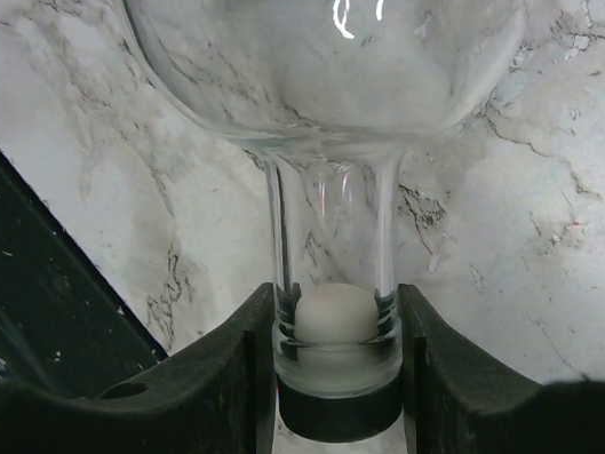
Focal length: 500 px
**Question:** Depth of the spot at <343, 151> from the viewer? Use mm. Tell me briefly.
**Answer:** It's 128 millimeters away.

**Question:** Estimate the camera's range to the cap @ <337, 401>. Use mm. Tell me briefly.
**Answer:** 113 millimeters, roughly.

**Question:** Say how far the cap @ <337, 401> is from the spot at <32, 170>. Use mm. Tell me briefly.
**Answer:** They're about 152 millimeters apart.

**Question:** Check whether the distance from the camera to the spot at <32, 170> exceeds 100 millimeters. Return a boolean.
**Answer:** true

**Question:** Looking at this photo, what's the depth of the spot at <480, 220>? Use mm. Tell me briefly.
**Answer:** It's 158 millimeters away.

**Question:** Could you estimate how far the spot at <602, 267> is from the camera? Use mm. Tell me briefly.
**Answer:** It's about 150 millimeters away.

